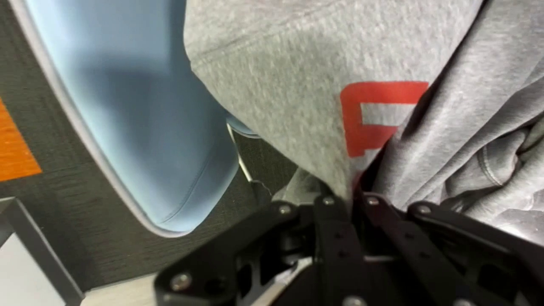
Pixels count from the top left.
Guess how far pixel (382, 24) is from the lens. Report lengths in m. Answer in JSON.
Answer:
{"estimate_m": 0.150}
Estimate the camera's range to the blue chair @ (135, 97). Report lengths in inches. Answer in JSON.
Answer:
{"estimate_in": 12.8}
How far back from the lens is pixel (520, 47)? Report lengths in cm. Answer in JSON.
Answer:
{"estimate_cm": 17.3}
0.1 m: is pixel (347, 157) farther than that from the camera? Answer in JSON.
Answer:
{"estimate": true}
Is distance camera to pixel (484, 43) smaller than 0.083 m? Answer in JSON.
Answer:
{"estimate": false}
